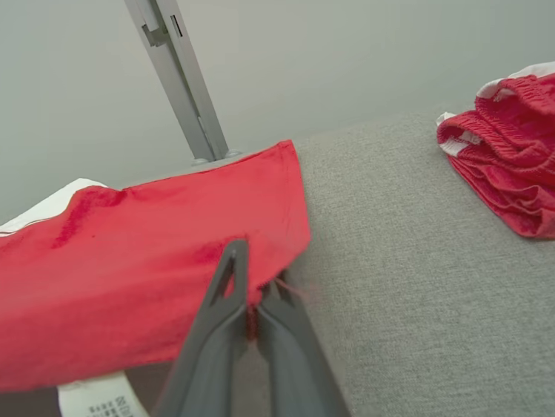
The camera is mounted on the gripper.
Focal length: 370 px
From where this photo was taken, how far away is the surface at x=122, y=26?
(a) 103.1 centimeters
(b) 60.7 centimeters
b
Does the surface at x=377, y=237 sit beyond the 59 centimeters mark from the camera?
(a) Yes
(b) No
b
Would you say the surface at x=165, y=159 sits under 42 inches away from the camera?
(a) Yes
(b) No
a
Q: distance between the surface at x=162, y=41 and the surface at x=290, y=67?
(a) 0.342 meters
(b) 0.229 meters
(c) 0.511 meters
b
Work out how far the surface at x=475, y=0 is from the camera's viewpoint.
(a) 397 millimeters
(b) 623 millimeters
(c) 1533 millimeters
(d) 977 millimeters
b
